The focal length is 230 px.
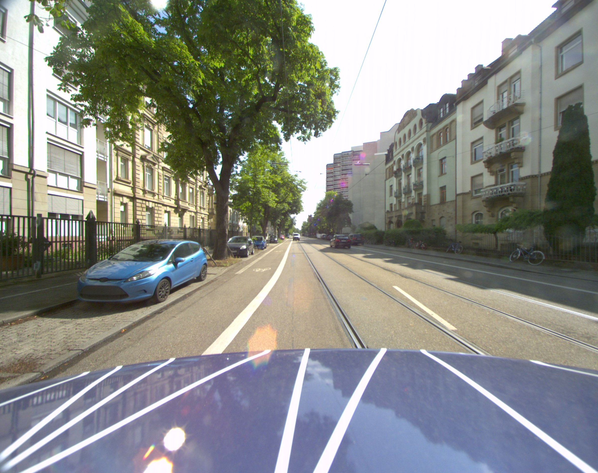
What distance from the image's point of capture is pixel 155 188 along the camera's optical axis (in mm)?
23070

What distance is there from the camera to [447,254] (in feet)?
54.7

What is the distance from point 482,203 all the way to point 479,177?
266cm

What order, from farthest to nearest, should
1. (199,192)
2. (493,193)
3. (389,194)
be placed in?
1. (389,194)
2. (199,192)
3. (493,193)

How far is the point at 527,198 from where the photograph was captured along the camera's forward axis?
53.9 ft

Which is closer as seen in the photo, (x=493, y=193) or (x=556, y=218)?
(x=556, y=218)

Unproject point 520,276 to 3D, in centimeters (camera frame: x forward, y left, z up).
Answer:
(856, -878, -160)

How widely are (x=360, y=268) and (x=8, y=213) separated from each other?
57.0 ft

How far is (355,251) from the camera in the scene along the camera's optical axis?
21.1 m

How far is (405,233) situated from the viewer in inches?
943

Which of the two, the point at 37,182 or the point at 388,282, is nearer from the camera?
the point at 388,282

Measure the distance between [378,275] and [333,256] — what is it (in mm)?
7683

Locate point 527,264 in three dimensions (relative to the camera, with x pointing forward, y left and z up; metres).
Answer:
(11.03, -11.68, -1.44)

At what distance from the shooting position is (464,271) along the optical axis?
391 inches

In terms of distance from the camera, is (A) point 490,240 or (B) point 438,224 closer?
(A) point 490,240

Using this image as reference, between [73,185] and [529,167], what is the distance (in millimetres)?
31890

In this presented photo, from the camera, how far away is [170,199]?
25.9 meters

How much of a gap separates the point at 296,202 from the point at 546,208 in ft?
152

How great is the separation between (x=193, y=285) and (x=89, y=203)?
542 inches

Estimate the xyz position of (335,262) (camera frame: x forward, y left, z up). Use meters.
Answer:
(12.91, -2.15, -1.50)

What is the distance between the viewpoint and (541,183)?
1573cm

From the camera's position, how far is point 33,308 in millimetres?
5184

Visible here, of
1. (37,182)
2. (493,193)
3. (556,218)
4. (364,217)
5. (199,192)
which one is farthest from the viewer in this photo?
(364,217)
